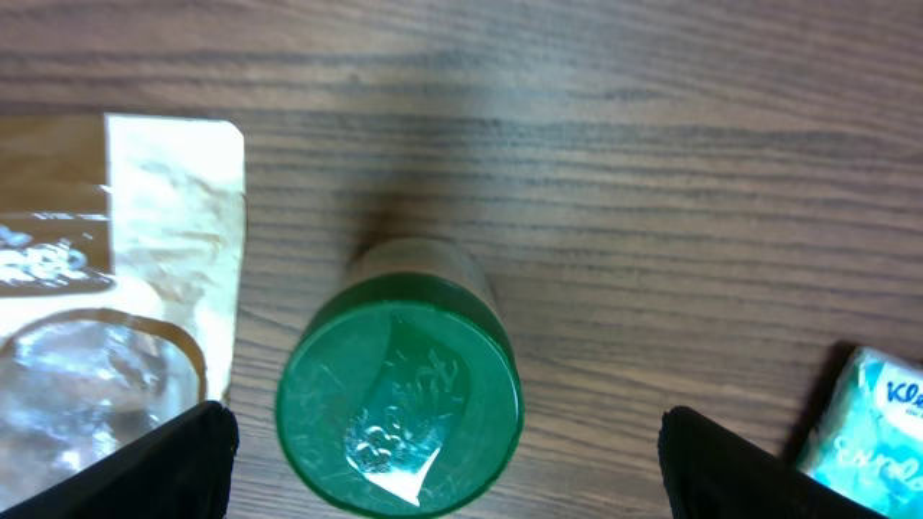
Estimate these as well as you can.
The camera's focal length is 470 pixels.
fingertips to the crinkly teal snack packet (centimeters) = 17 to the right / 9 down / 7 forward
